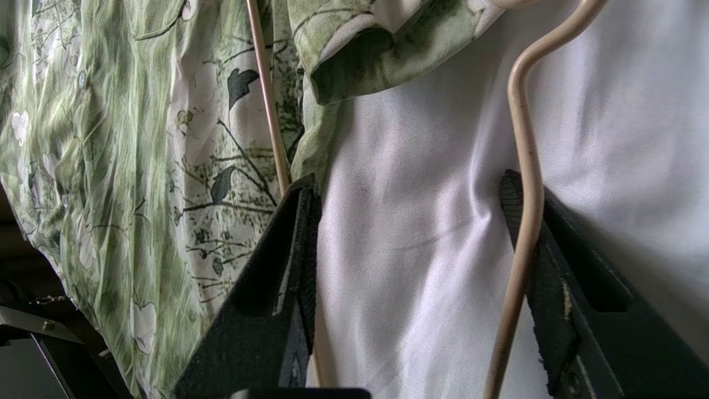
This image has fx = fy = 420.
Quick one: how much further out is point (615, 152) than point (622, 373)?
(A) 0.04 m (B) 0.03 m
(B) 0.03 m
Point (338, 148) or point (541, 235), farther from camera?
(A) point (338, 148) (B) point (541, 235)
(A) point (338, 148)
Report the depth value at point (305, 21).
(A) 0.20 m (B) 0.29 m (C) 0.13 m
(C) 0.13 m
